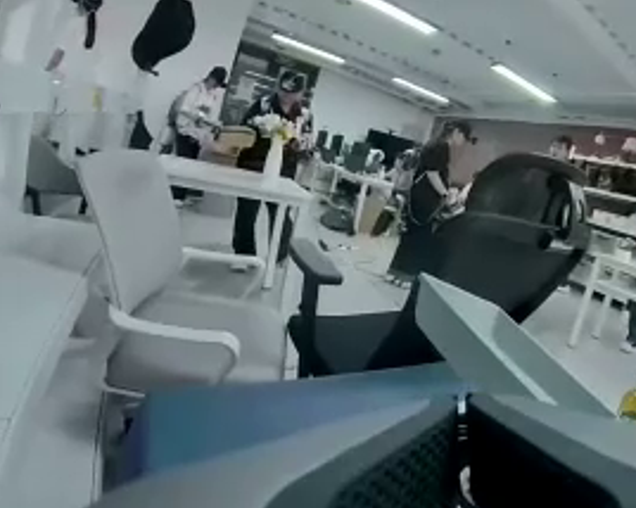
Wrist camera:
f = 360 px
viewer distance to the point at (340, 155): 481.2 cm.
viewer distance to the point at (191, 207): 428.3 cm.
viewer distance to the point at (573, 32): 243.7 cm.
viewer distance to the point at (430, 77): 462.1 cm.
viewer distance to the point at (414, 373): 63.6 cm.
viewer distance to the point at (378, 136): 445.6 cm.
